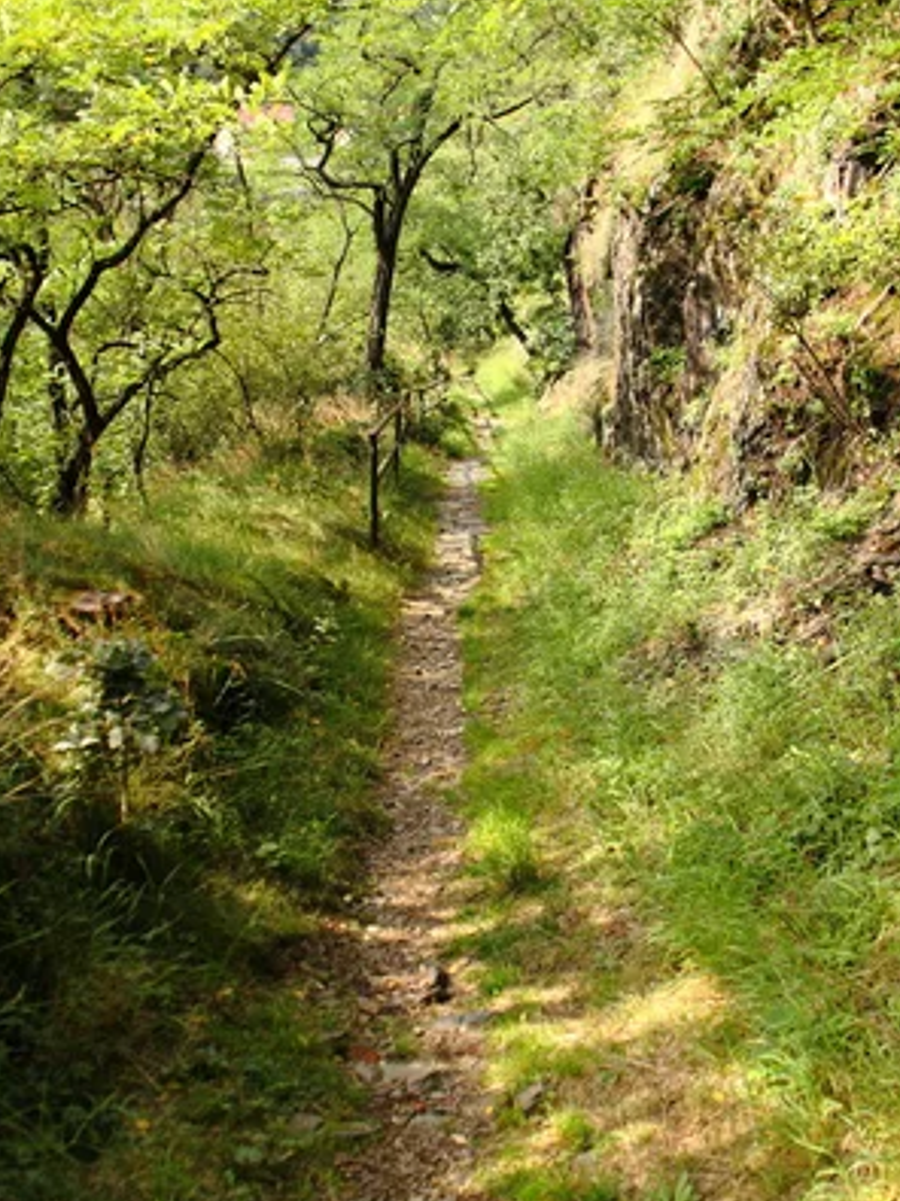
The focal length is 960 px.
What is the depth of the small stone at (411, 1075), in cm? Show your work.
Endpoints: (378, 1075), (443, 1072)
True span: about 34.6 cm
Span in pixels = sqrt((443 - 378)^2 + (1075 - 1072)^2) = 65 px
Depth = focal length * true span / span in pixels = 960 * 34.6 / 65 = 511.0 cm
